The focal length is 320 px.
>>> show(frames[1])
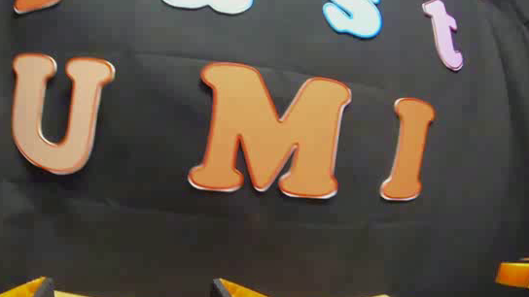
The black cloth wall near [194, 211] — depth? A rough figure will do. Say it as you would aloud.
Fifty-nine centimetres
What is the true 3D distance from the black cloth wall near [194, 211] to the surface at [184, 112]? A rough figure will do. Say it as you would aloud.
Twenty-two centimetres
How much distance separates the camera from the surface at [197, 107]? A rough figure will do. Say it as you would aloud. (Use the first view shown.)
Fifty-eight centimetres
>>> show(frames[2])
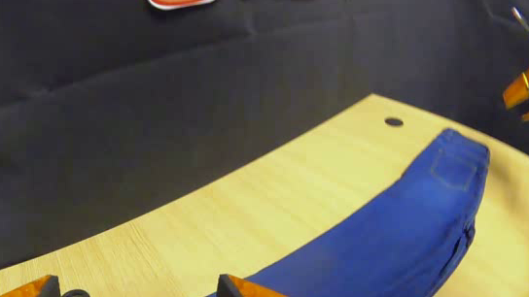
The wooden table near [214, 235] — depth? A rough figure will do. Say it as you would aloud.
Forty-five centimetres
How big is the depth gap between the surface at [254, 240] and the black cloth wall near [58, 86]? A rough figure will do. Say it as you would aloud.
Fourteen centimetres
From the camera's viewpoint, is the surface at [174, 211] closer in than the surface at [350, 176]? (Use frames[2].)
Yes
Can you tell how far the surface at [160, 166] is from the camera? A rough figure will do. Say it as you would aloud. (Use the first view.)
Fifty-six centimetres
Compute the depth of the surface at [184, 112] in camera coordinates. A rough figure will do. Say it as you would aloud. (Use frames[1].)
Fifty-seven centimetres
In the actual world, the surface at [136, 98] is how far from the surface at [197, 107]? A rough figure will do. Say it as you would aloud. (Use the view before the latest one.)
Twelve centimetres
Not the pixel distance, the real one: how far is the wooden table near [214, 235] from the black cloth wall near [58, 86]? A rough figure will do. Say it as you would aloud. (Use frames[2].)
Thirty-three centimetres
